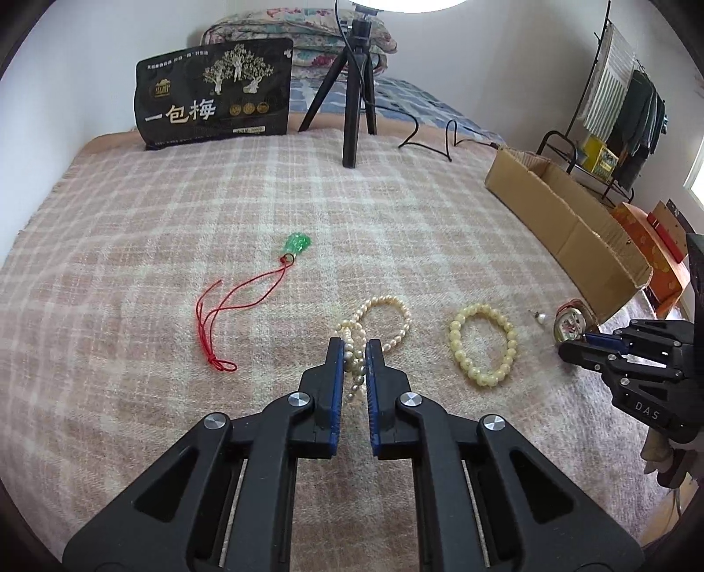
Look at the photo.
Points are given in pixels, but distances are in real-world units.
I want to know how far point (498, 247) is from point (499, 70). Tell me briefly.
181.3 centimeters or so.
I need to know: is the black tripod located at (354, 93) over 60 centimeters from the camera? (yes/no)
no
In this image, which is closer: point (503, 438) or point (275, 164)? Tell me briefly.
Going with point (503, 438).
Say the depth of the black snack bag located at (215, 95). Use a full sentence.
The camera is 27.2 centimeters from the black snack bag located at (215, 95).
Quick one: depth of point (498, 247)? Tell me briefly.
That's 24.2 centimeters.
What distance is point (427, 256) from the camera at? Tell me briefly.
Looks like 21.6 centimeters.
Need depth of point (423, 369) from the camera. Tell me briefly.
About 15.0 centimeters from the camera.
